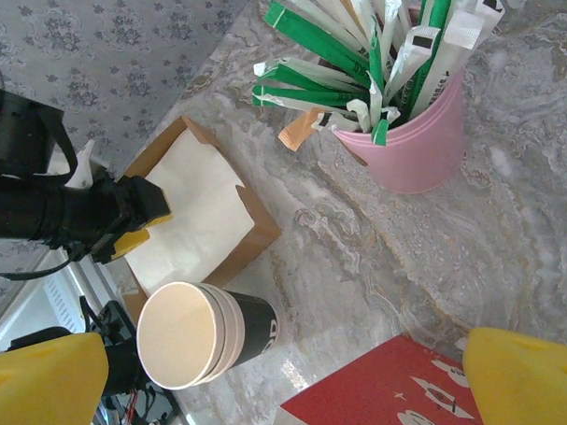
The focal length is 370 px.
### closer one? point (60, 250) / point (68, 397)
point (68, 397)

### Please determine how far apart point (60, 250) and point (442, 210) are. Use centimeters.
62.3

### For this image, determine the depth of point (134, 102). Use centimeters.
61.0

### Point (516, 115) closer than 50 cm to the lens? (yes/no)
Yes.

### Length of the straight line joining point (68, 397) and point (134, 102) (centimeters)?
61.2

